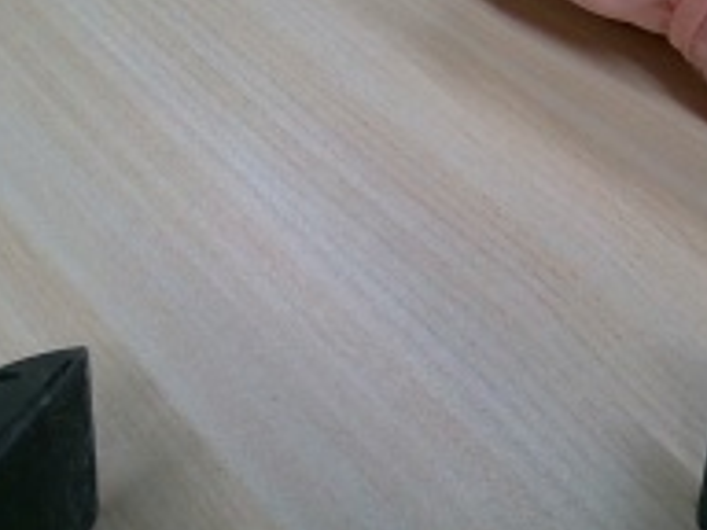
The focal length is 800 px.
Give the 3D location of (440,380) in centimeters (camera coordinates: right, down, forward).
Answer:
(1.2, 1.6, 11.2)

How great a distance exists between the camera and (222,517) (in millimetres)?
101

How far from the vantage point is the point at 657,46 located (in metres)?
0.148

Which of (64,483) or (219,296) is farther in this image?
(219,296)

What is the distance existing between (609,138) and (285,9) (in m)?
0.063

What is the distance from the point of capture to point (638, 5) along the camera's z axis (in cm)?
12.9

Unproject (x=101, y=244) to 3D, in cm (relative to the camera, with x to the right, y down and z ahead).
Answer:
(-3.9, -0.3, 12.3)

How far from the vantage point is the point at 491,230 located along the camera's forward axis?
0.414 feet

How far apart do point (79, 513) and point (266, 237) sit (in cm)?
5.3

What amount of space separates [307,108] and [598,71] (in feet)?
0.167

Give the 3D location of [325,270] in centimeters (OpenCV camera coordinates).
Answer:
(-0.4, 0.1, 12.2)

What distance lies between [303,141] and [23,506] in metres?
0.082

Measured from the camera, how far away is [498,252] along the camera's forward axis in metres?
0.124

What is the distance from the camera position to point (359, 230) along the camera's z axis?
0.126 meters

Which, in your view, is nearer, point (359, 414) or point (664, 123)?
point (359, 414)

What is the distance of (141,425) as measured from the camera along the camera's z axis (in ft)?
0.354

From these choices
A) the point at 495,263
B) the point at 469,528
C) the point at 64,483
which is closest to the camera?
the point at 64,483

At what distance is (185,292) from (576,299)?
0.190 feet

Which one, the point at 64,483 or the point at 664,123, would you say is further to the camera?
the point at 664,123

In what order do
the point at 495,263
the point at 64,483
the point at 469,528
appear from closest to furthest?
the point at 64,483, the point at 469,528, the point at 495,263

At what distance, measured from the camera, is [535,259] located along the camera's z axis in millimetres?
123

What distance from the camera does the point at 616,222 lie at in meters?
0.127

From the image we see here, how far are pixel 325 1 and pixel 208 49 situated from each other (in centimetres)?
2.4
